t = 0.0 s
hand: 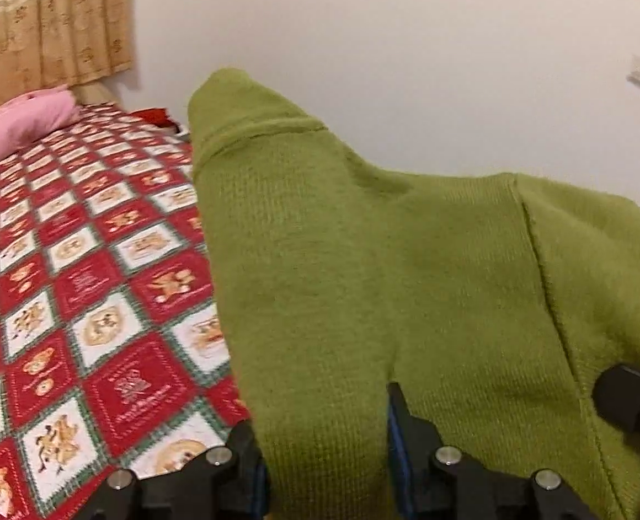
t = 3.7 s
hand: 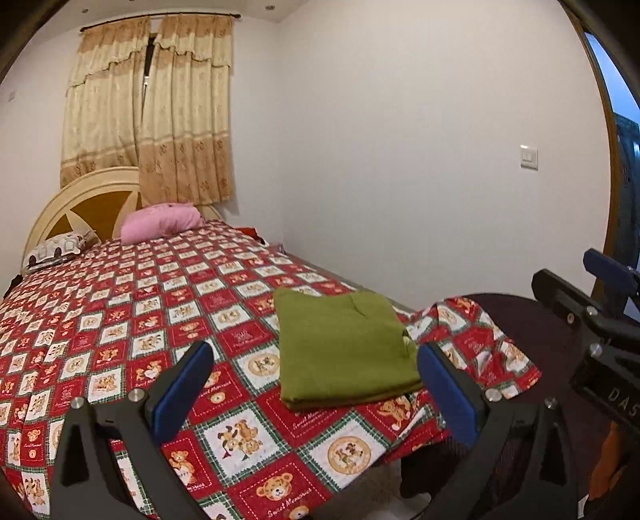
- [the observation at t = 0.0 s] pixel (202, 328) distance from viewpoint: 12.0 inches
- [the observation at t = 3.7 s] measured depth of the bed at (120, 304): 20.6 inches
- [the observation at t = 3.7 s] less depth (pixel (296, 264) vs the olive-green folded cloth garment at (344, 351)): the olive-green folded cloth garment at (344, 351)
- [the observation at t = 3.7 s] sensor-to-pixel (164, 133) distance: 54.5 inches
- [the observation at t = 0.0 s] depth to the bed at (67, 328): 11.4 inches
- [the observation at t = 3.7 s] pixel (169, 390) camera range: 2.8 inches
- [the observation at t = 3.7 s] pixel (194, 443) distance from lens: 8.7 inches
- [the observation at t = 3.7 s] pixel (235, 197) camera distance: 79.3 inches
